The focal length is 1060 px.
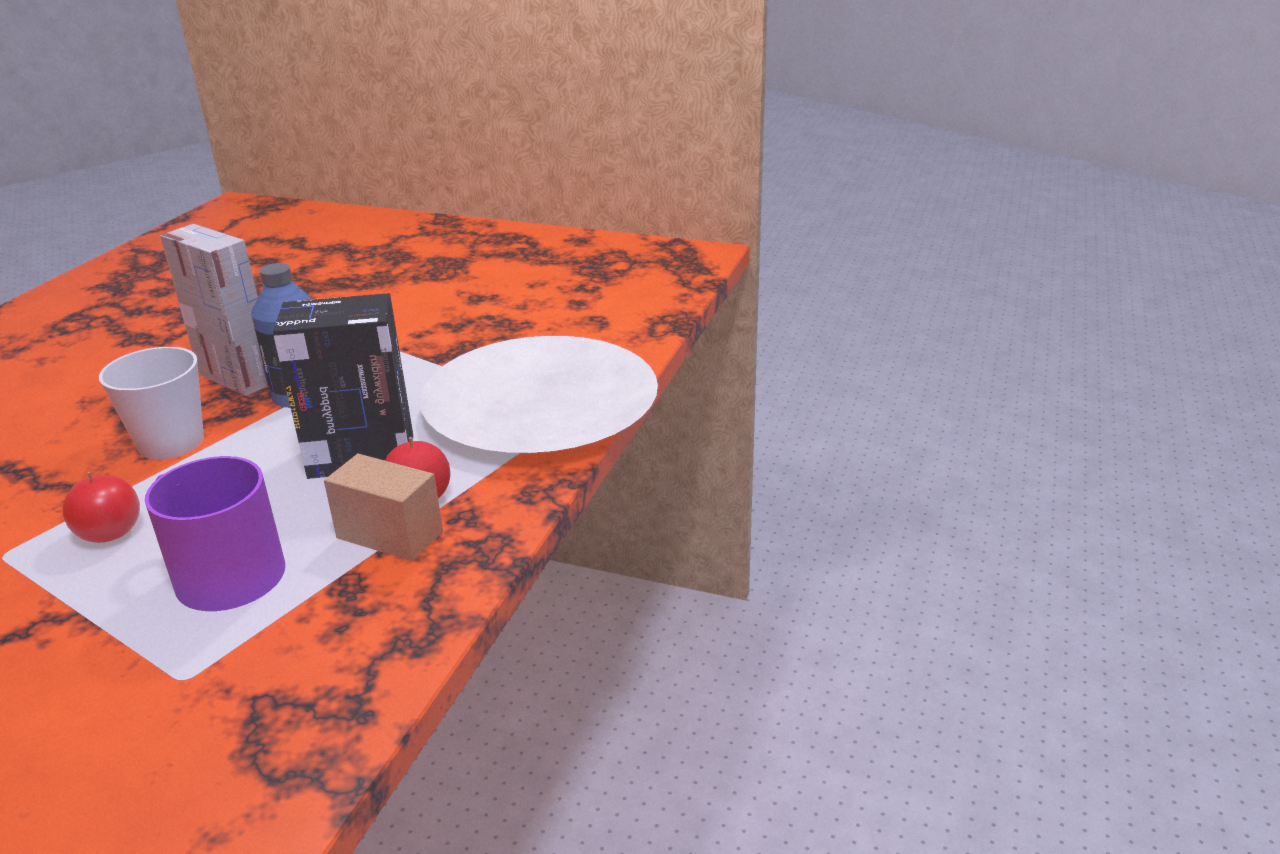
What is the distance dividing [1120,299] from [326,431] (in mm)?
2420

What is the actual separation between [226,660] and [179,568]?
87 mm

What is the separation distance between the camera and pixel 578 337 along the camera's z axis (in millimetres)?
1213

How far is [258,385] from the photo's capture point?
1.17 m

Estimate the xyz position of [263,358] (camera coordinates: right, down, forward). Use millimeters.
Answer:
(-397, -72, 1121)

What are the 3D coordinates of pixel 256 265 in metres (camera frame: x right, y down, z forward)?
(-0.536, -0.226, 1.486)

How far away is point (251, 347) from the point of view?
45.31 inches

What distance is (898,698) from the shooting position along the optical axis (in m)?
1.63

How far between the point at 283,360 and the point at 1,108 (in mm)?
3641

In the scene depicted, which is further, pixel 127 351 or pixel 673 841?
pixel 673 841

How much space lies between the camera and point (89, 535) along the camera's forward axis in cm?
91.8

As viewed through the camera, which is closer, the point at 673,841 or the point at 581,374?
the point at 581,374

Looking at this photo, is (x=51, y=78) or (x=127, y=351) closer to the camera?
(x=127, y=351)

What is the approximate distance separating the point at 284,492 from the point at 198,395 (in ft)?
0.50

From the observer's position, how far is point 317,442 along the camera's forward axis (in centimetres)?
100.2

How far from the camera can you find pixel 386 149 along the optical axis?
1619 millimetres

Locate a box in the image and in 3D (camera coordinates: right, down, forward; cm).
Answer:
(217, 305), at (-44.3, -12.7, 111.6)

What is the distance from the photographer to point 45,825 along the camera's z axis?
686mm
